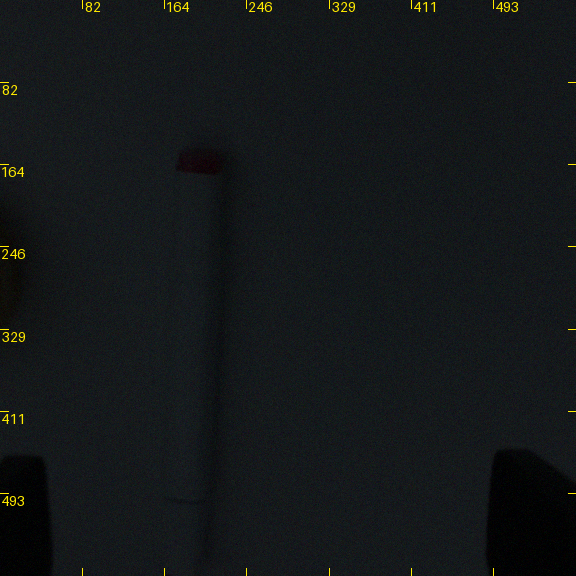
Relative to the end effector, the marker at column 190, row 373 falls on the left.
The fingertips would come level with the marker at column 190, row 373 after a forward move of 115 mm.
